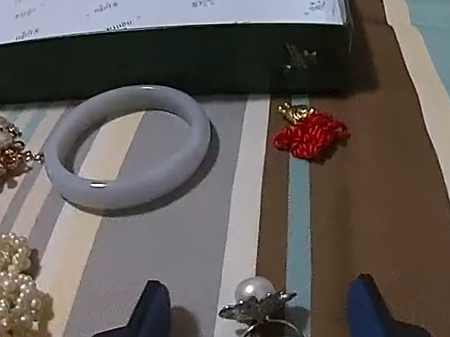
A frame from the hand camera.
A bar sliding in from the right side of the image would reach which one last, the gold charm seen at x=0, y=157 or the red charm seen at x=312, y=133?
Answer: the gold charm
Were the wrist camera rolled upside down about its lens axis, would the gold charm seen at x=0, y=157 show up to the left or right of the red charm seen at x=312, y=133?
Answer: right
